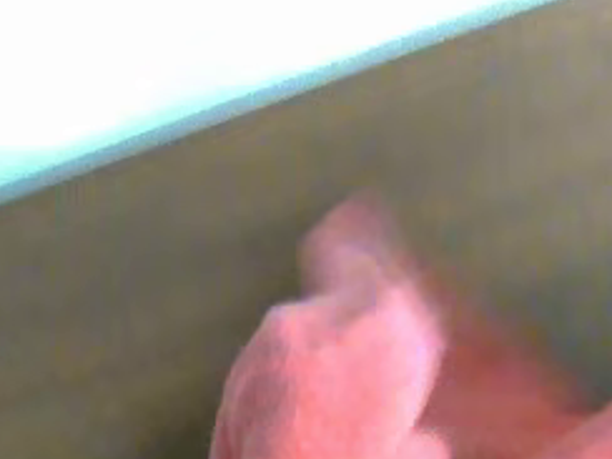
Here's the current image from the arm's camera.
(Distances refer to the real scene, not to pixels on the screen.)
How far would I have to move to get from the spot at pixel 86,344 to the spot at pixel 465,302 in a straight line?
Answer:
From the spot at pixel 86,344 to the spot at pixel 465,302 it is 18.9 cm.
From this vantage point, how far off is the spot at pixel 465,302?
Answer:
The depth of the spot at pixel 465,302 is 41.3 cm.
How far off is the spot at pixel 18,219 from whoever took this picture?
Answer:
The z-distance from the camera to the spot at pixel 18,219 is 41.5 cm.
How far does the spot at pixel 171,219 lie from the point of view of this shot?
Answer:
Looking through the camera, the spot at pixel 171,219 is about 42.0 cm away.
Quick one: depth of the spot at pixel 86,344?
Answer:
The distance from the camera to the spot at pixel 86,344 is 39.1 cm.
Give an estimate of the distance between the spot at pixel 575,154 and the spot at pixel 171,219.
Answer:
In the real scene, the spot at pixel 575,154 and the spot at pixel 171,219 are separated by 21.4 cm, point to point.
